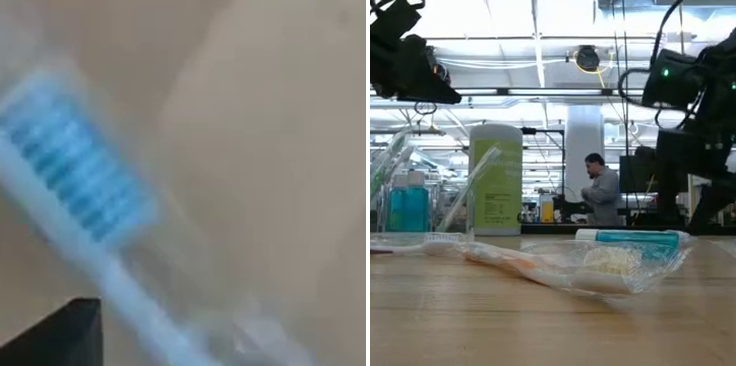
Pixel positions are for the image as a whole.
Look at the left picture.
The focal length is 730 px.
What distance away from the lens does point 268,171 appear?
13.2 cm

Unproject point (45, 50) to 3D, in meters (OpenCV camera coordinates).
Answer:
(-0.022, -0.021, 0.115)

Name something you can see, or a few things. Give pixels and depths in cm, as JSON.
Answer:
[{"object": "wrapped blue toothbrush", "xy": [131, 252], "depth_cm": 12.4}]

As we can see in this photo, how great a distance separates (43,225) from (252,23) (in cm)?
5.1

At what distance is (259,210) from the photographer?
13.3cm

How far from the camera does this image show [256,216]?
0.436ft

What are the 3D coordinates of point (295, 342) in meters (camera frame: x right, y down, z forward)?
(0.022, 0.031, 0.140)

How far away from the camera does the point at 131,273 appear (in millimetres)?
124

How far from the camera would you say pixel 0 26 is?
0.366ft

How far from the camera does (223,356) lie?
0.441 feet

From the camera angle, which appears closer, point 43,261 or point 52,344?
point 52,344

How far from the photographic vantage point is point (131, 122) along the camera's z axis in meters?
0.121

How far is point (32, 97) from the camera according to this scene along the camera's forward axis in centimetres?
11.0

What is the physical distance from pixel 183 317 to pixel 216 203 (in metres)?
0.021

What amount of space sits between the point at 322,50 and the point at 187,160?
33mm
